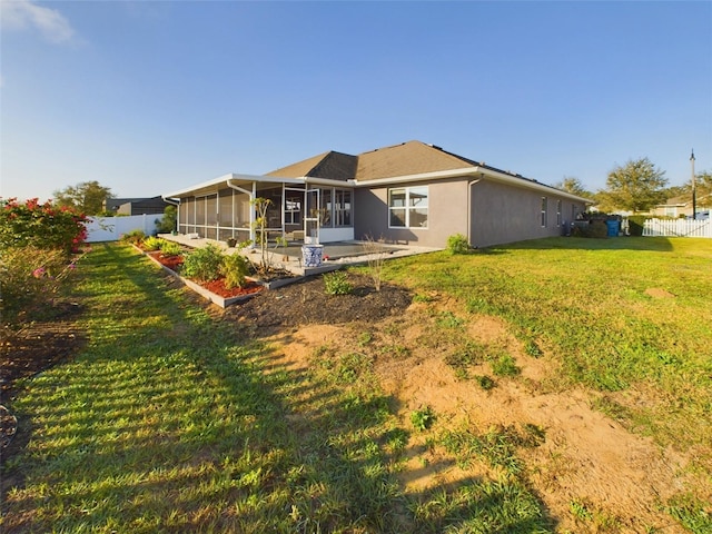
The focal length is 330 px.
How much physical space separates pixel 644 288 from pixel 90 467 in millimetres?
7916

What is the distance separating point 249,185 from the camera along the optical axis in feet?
44.0

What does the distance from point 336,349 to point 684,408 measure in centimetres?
327

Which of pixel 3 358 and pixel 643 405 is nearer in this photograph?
pixel 643 405

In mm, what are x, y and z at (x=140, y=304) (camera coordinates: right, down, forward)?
(-4166, 721, 6305)

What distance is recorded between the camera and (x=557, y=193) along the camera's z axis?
17.2 m

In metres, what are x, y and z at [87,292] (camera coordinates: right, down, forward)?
(-5.88, 0.55, 7.13)

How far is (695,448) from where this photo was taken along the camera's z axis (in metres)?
2.30

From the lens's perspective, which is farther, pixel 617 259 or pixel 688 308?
pixel 617 259

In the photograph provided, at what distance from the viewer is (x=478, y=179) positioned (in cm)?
1086

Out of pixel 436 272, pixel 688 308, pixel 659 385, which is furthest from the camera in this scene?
pixel 436 272

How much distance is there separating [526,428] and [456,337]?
155 cm

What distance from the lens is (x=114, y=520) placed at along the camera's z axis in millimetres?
1895

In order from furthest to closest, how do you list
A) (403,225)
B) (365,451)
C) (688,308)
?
(403,225)
(688,308)
(365,451)

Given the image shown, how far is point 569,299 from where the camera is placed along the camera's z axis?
5188 mm

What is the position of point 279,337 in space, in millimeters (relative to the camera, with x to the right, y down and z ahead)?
(-1071, 993, 4578)

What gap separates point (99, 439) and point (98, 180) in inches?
1949

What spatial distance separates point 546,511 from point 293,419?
1.93m

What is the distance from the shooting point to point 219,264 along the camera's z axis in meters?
7.31

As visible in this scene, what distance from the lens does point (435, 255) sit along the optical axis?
992 cm

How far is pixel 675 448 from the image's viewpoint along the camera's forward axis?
7.59 feet

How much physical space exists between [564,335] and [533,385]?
4.09 feet

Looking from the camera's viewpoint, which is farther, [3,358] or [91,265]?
[91,265]
